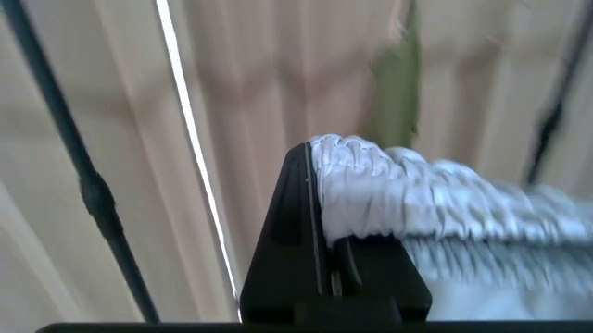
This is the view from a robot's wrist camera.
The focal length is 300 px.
Report the depth value at pixel x=321, y=33. (in cm)
~47.5 centimetres

How far is pixel x=89, y=95 away from pixel x=230, y=59? (in cm)
~21.8 centimetres

How far does the camera sit from pixel x=89, y=95? (in cm)
~45.1 centimetres

Depth to pixel x=106, y=96, please. (in cm)
~45.2 centimetres

How distant is pixel x=106, y=96 from pixel x=296, y=40? (in cm)
~30.1 centimetres

Does pixel x=217, y=34 lie beyond 22 centimetres of the camera?
yes

Taking depth into account, what's the distance between pixel x=321, y=33 and pixel x=232, y=36? (in cm)
~13.8 centimetres

Let me know the depth of pixel x=232, y=36. (in cm)
~44.9 centimetres

